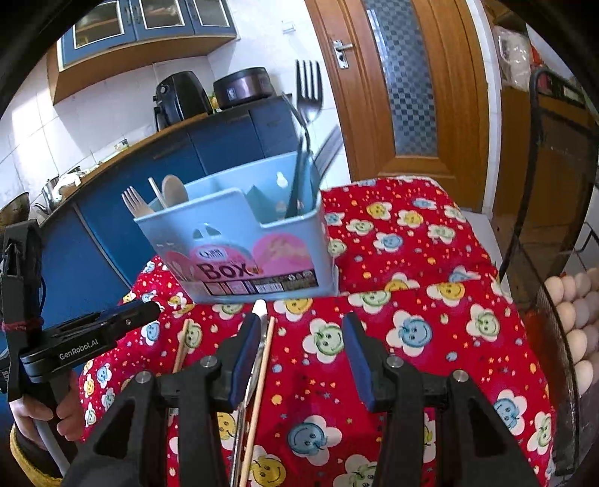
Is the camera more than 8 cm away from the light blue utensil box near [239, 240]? Yes
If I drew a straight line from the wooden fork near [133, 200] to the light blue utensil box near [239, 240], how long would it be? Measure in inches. 5.5 in
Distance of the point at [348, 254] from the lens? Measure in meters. 0.282 m
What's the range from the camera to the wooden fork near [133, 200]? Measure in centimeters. 19.6 cm
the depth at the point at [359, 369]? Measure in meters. 0.081 m
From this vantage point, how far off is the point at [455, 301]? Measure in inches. 6.7 in
